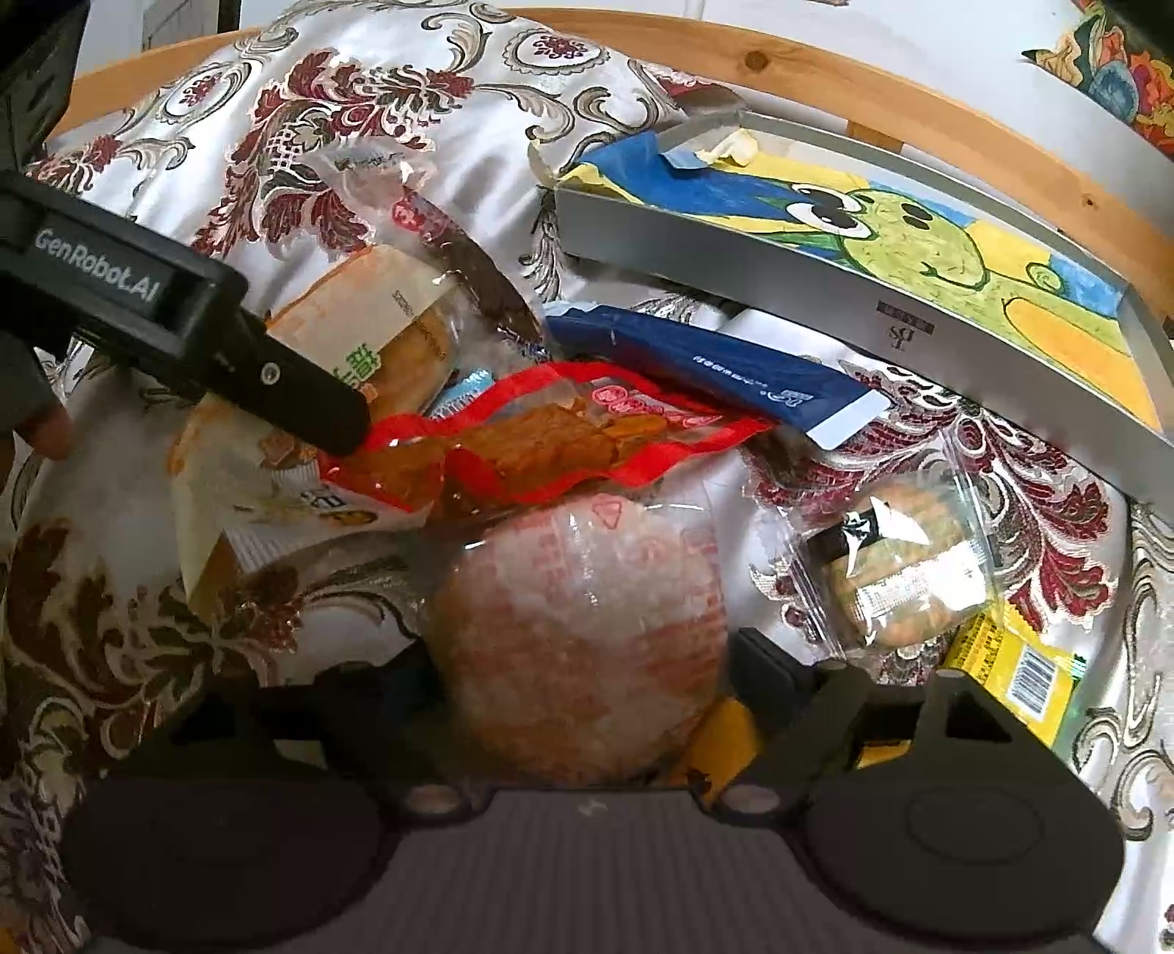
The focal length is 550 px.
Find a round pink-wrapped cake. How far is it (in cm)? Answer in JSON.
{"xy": [579, 625], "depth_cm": 11.1}
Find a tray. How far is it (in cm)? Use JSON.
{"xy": [734, 249], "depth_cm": 19.2}
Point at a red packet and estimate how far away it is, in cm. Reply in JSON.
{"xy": [551, 448], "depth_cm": 13.7}
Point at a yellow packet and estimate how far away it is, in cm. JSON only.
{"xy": [1020, 668], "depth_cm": 13.0}
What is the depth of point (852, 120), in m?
0.302
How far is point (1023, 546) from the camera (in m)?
0.148
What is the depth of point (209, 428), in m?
0.120
